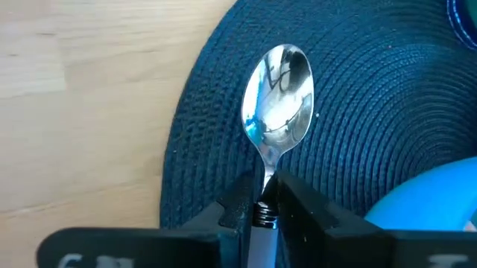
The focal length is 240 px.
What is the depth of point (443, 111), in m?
0.156
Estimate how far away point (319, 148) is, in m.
0.128
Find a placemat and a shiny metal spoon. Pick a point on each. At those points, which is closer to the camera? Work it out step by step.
Placemat: pixel (393, 127), depth ≈ 14.5 cm
Shiny metal spoon: pixel (277, 101), depth ≈ 10.4 cm
Compare the depths: 10.4 < 14.5
Closer: shiny metal spoon
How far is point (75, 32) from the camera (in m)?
0.111
